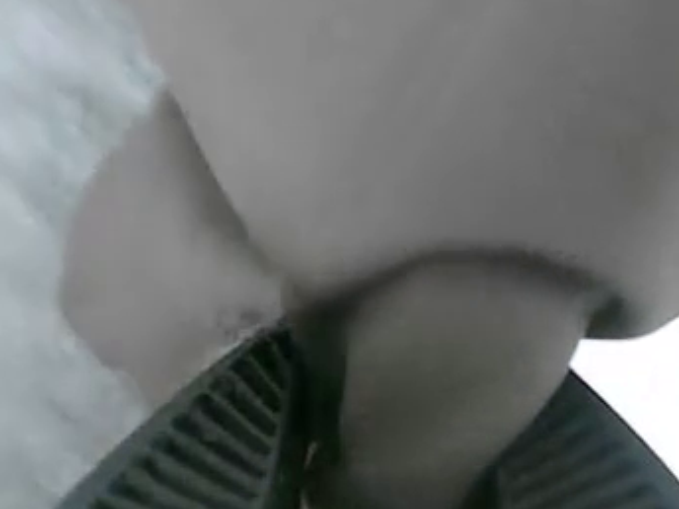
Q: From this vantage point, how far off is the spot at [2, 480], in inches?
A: 11.1 in
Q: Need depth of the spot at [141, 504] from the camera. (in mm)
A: 95 mm
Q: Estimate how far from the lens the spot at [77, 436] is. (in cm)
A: 28.1 cm
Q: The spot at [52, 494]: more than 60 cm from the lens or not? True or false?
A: false
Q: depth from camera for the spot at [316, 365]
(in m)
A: 0.125 m
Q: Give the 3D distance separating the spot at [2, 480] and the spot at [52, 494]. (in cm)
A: 1.4 cm
